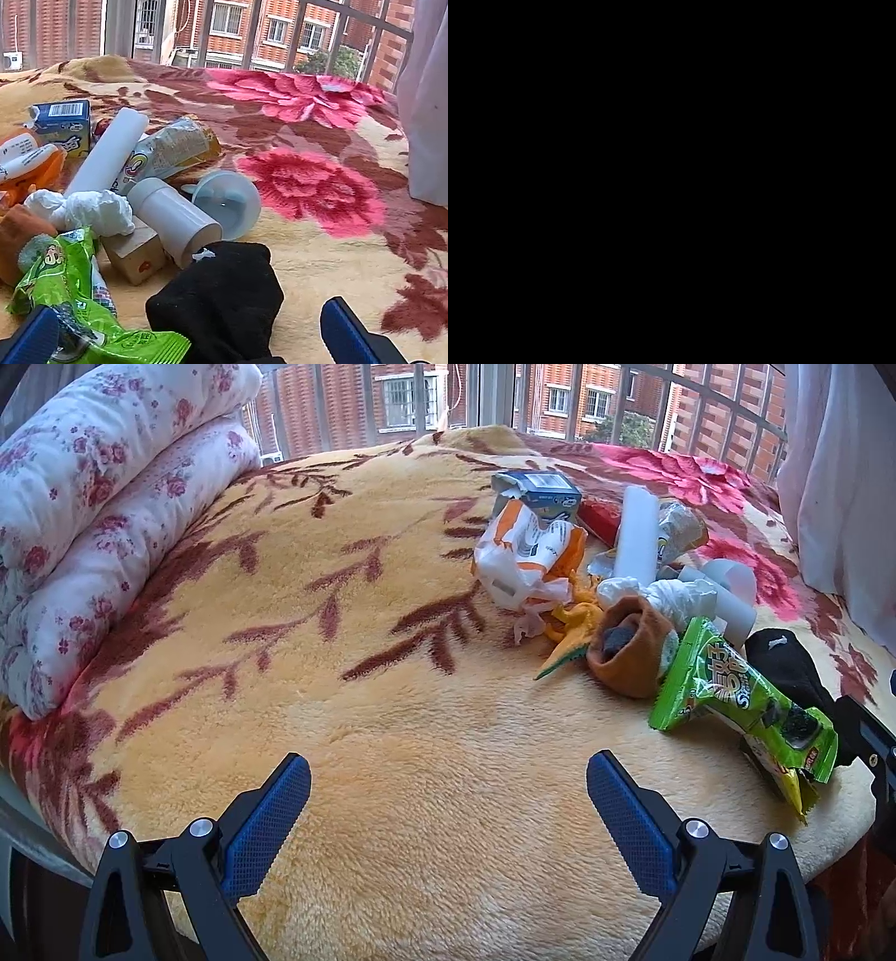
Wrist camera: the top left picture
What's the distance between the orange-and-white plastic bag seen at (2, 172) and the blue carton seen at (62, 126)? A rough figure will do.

4 inches

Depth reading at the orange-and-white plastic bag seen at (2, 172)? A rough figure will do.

9 inches

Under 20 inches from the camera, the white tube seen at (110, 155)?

yep

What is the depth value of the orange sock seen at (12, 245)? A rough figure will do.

7 inches

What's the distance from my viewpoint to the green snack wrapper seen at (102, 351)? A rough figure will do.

4 inches

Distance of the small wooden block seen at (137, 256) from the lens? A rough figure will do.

9 inches

